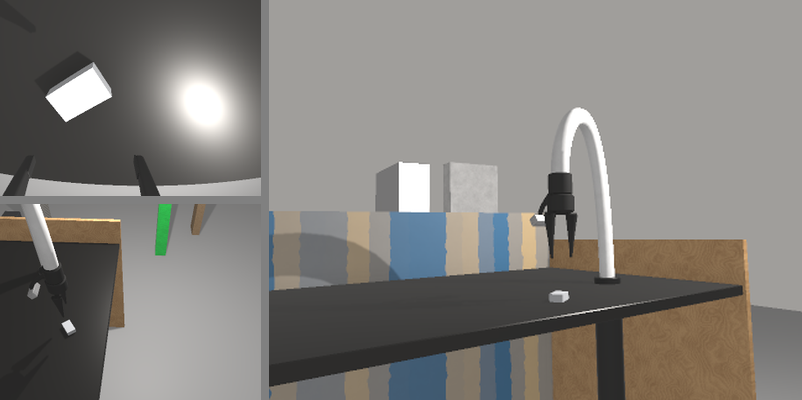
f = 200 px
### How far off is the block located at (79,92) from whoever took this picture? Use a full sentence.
The range from the camera to the block located at (79,92) is 18.8 cm.

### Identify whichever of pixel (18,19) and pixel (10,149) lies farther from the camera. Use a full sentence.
Of the two, pixel (18,19) and pixel (10,149), the farther is pixel (10,149).

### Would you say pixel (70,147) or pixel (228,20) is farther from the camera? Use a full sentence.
Between pixel (228,20) and pixel (70,147), the one that lies farther from the camera is pixel (70,147).

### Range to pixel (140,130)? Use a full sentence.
The estimated depth of pixel (140,130) from the camera is 24.1 cm.

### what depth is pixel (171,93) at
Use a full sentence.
Relative to the camera, pixel (171,93) sits at a depth of 22.3 cm.

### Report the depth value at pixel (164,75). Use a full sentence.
Pixel (164,75) sits 21.3 cm from the camera.

